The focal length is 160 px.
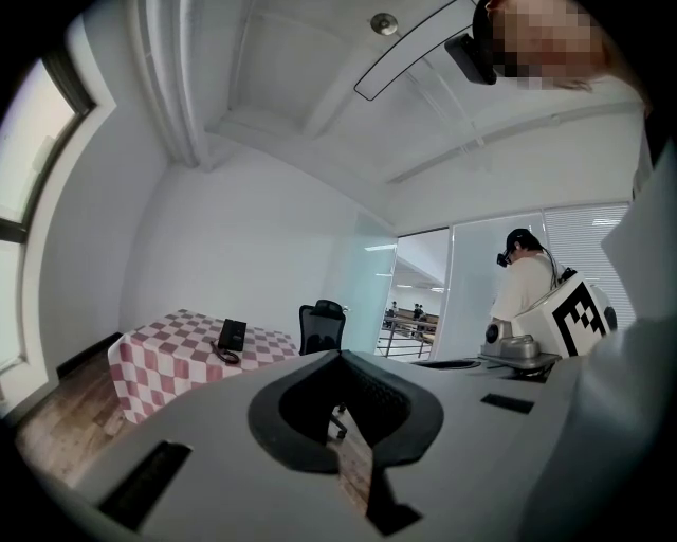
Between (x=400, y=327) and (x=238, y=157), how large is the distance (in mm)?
4054

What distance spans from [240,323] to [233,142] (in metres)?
2.05

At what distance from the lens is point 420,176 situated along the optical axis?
236.2 centimetres

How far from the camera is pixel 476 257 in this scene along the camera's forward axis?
4.882 feet

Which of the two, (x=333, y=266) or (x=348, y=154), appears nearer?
(x=333, y=266)

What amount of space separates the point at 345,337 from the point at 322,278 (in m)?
0.85

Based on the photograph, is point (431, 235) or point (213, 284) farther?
point (431, 235)

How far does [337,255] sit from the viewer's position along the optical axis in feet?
6.72

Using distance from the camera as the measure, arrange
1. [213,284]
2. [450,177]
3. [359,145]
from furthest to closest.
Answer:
[359,145]
[450,177]
[213,284]

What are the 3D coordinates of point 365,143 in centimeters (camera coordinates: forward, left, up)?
(211.7, -40.8, 206.6)

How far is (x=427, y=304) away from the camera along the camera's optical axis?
3.97 meters

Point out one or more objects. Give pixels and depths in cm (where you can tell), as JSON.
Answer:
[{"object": "black telephone", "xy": [233, 337], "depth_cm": 65.8}, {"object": "black office chair", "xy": [319, 325], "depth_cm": 153.4}, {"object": "red-and-white checked cloth", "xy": [170, 366]}]

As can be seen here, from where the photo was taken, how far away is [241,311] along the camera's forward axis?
4.800ft

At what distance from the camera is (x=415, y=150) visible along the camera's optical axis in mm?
2004

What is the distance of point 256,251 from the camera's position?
1560mm

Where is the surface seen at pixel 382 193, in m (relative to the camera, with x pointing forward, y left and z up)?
(2.719, -0.786, 1.477)

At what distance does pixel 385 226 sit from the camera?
2.48 m

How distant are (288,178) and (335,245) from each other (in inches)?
40.48
